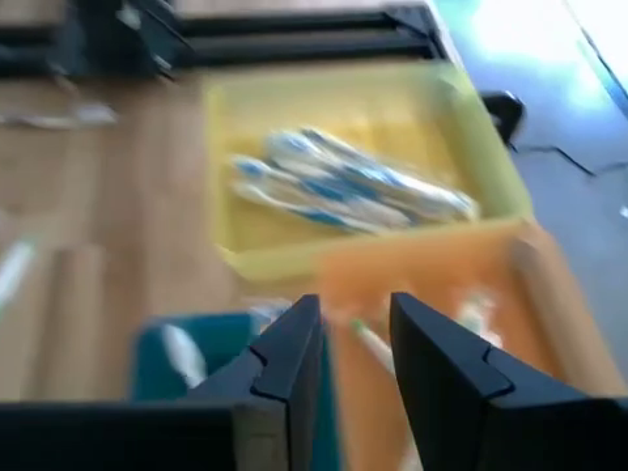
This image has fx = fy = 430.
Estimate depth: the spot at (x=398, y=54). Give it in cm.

51.1 centimetres

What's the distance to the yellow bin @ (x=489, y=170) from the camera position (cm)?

38.8 centimetres

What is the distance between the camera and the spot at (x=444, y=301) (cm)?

35.4 centimetres

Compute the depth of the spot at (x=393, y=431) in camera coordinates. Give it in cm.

30.7 centimetres

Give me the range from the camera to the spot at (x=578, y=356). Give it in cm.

31.1 centimetres

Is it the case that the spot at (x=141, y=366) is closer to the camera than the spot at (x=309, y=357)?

nope

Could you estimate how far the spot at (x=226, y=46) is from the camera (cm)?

49.7 centimetres

